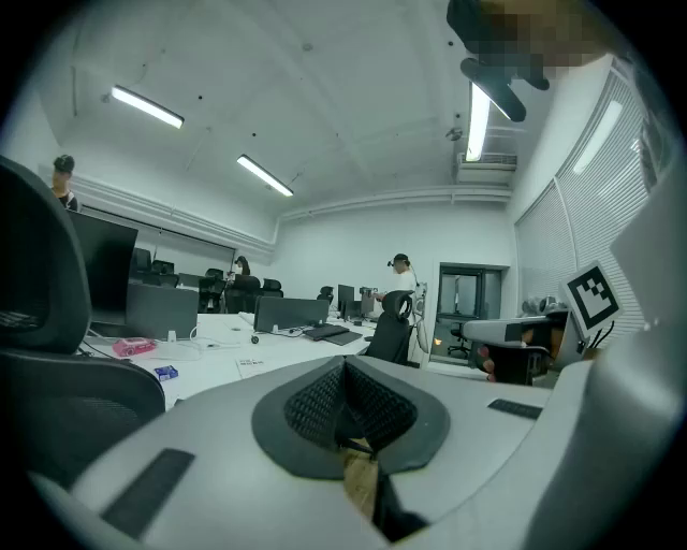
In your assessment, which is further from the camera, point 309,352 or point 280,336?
point 280,336

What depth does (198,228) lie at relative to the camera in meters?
2.543

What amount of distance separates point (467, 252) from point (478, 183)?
4.141 ft

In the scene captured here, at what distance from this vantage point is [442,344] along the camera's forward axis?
261.3 centimetres

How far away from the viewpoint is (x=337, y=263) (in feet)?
10.635

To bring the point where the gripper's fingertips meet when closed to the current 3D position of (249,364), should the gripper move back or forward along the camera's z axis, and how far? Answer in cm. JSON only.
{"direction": "forward", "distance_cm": 45.8}

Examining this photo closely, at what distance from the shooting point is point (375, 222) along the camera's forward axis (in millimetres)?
3041

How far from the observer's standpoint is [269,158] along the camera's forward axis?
8.282 feet

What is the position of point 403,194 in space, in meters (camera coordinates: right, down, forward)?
(1.049, -1.415, 2.525)

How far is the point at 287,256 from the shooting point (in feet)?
12.877

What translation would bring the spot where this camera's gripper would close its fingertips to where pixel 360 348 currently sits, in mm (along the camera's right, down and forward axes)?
(108, 414, 889)

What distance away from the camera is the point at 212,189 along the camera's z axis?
2.450 metres

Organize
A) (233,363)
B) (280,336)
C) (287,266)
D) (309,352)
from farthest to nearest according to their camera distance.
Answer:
(287,266)
(280,336)
(309,352)
(233,363)

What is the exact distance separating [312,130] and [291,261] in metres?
2.758

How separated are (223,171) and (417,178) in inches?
155.71

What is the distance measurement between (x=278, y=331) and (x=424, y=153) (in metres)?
3.223

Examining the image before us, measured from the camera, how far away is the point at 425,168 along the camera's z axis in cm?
242.2

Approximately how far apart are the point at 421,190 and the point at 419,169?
0.549 meters

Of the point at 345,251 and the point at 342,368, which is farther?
the point at 345,251

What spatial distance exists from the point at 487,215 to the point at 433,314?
195.9 centimetres

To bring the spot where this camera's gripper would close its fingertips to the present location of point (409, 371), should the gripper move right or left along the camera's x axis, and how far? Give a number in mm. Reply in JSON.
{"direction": "right", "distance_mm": 29}

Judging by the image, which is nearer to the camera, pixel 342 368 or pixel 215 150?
pixel 342 368

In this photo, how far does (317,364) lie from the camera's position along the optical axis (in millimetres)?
95

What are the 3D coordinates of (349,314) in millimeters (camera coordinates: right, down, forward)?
(91, 481, 2041)

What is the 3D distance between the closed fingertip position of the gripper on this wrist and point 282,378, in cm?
5.2

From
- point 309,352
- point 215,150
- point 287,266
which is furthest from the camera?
point 287,266

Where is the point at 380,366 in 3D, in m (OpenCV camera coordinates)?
(0.023, 0.055, 0.090)
